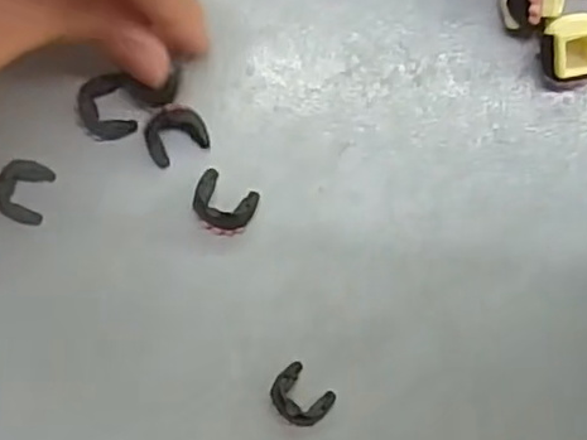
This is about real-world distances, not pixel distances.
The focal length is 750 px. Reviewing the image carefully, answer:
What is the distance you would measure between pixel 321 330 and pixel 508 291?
5.0 centimetres

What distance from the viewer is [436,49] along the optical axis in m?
0.193

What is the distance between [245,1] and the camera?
0.197m

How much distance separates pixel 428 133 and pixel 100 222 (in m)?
0.089

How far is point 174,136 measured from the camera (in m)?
0.200

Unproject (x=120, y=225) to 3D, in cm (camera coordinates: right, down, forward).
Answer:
(-4.4, 0.2, 20.4)

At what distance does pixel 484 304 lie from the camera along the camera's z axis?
7.48 inches

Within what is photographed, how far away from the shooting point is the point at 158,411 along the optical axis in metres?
0.203

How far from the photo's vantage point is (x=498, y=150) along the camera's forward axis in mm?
190

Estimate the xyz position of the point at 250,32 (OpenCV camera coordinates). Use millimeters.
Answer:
(-10, -47, 198)

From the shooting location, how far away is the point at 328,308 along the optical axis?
0.642ft

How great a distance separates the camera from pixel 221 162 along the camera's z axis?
200 mm

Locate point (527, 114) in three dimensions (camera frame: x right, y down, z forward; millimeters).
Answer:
(60, -27, 189)

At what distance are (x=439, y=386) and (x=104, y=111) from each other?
11.2 cm

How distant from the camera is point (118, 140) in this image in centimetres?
20.3

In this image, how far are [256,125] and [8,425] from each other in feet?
0.352

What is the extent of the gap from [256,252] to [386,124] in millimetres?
47

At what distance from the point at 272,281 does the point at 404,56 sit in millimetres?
67
